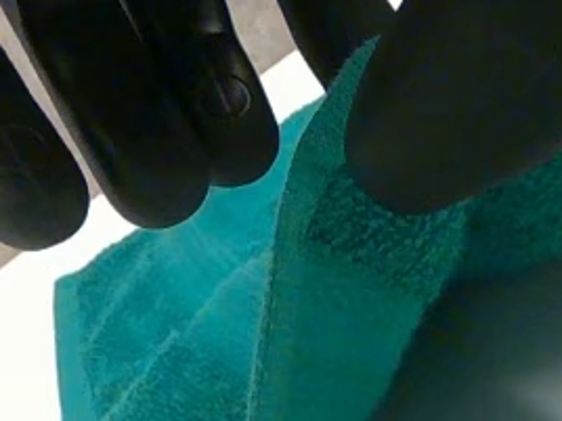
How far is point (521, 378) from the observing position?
205 mm

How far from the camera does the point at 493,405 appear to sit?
7.97 inches

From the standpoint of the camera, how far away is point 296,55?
0.674 m

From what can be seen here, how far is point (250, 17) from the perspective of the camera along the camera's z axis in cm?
67.6
